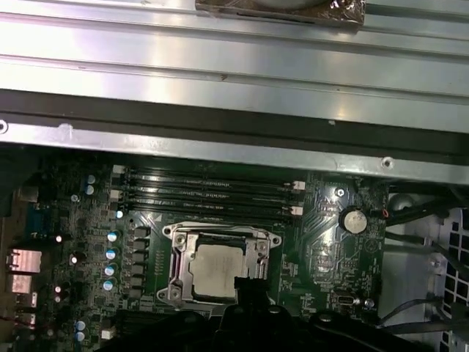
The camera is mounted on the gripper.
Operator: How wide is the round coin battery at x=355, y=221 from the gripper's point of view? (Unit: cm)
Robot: 2.4cm
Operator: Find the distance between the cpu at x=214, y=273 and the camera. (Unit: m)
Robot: 0.247m
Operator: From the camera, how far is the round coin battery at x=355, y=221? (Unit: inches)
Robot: 9.9in
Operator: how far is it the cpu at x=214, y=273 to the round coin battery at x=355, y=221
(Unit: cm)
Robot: 13.1cm
